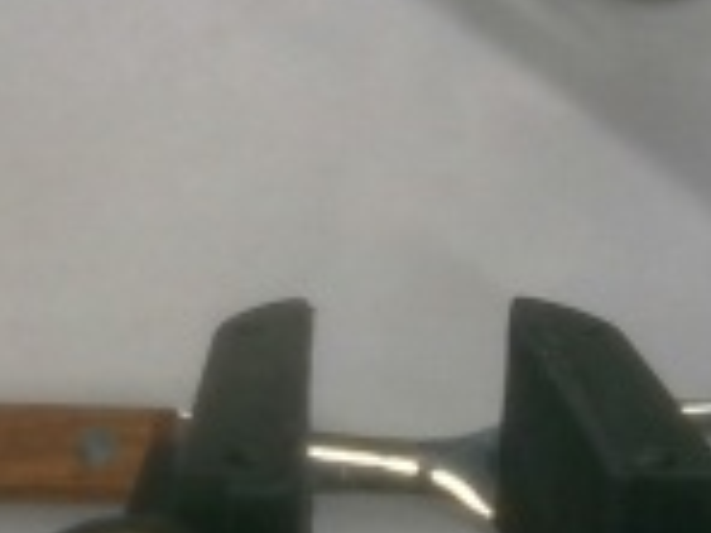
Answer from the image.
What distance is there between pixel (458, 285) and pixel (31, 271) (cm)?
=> Somewhere around 6.9 cm.
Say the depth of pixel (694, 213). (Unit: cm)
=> The camera is 16.2 cm from pixel (694, 213).
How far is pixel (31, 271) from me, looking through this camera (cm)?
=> Its depth is about 16.8 cm.
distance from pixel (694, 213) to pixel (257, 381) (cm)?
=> 9.6 cm or so.
